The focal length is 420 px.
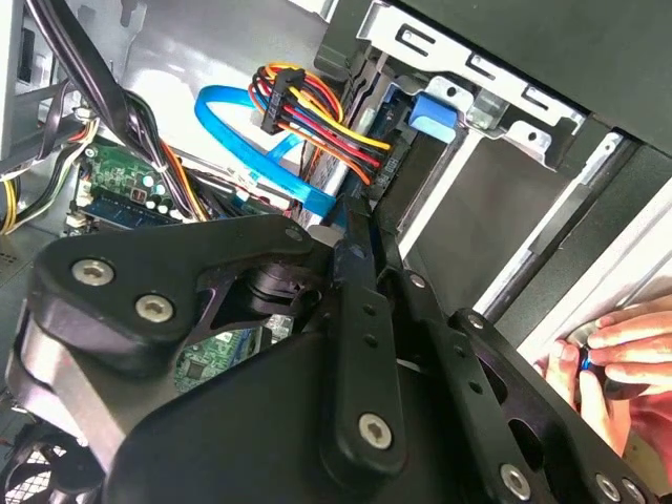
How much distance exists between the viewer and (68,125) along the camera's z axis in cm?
25.3

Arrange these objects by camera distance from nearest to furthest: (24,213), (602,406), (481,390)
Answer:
(481,390)
(24,213)
(602,406)

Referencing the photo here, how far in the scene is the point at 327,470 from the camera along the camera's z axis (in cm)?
6.0

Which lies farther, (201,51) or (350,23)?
(201,51)

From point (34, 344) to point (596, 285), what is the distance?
0.43 metres

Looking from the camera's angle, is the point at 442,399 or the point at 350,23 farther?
the point at 350,23

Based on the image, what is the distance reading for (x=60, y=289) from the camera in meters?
0.06

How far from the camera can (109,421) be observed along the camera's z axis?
60 millimetres

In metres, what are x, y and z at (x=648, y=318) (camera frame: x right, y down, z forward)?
(0.279, 0.061, 0.365)

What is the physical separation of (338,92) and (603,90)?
0.16m

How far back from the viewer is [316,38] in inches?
10.90

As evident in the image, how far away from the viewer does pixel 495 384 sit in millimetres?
105

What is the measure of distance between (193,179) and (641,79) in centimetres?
22.3

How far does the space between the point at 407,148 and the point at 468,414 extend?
102mm

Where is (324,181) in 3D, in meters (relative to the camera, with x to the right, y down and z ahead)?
(-0.004, -0.032, 0.193)

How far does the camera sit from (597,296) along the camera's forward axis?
0.39 metres

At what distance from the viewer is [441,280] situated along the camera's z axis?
255 millimetres

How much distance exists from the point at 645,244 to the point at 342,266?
14.78 inches

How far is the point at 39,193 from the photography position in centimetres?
31.2

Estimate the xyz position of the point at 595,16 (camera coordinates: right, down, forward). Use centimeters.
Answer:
(7.7, -6.9, 12.1)

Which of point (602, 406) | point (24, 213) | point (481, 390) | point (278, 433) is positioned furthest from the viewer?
point (602, 406)

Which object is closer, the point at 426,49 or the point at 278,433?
the point at 278,433

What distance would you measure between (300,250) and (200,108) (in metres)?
0.09
